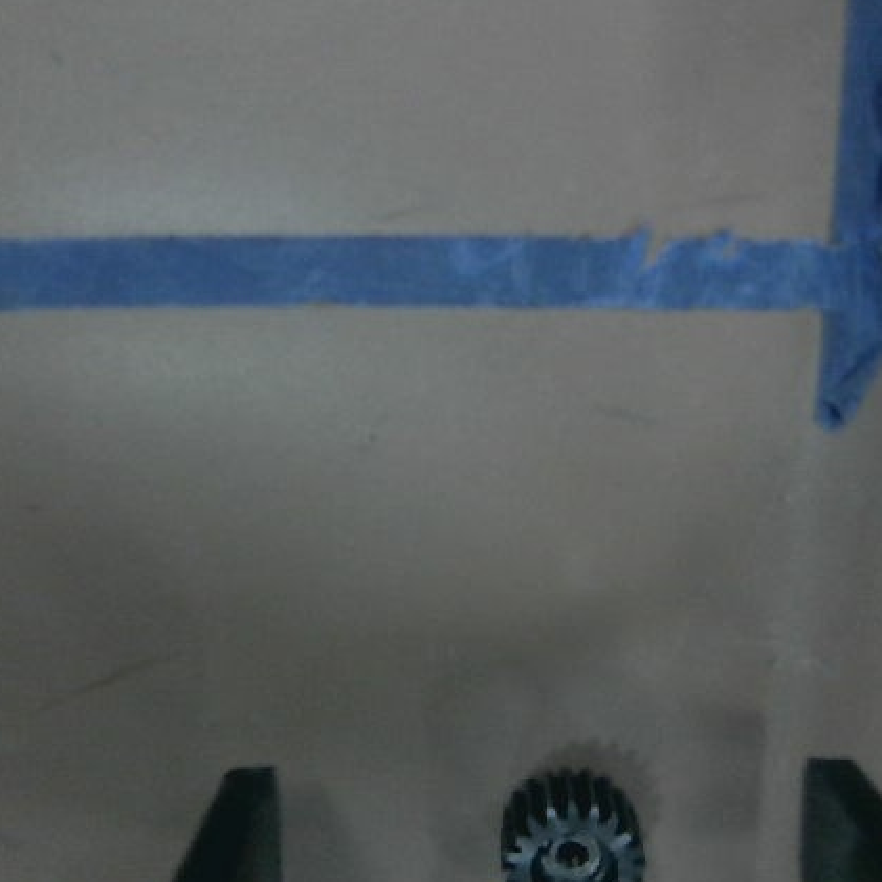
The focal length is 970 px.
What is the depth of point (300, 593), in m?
0.15
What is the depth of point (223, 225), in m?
0.14
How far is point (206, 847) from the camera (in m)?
0.12
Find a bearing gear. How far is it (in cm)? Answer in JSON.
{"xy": [572, 855], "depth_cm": 15.2}
